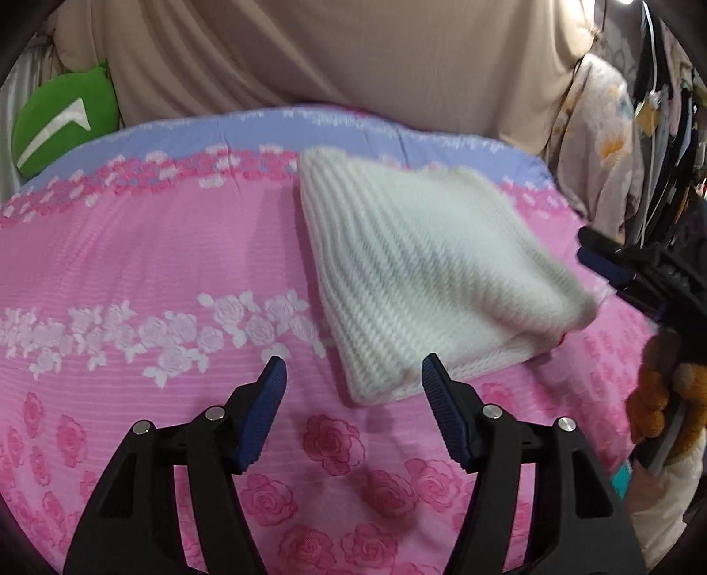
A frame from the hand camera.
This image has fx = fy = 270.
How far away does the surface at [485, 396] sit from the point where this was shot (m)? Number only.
0.178
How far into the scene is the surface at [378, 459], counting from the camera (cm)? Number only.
13.8
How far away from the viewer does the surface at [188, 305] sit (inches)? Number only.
7.0
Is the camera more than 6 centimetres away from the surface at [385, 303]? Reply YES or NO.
YES
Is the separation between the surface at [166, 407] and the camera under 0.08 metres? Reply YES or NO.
NO
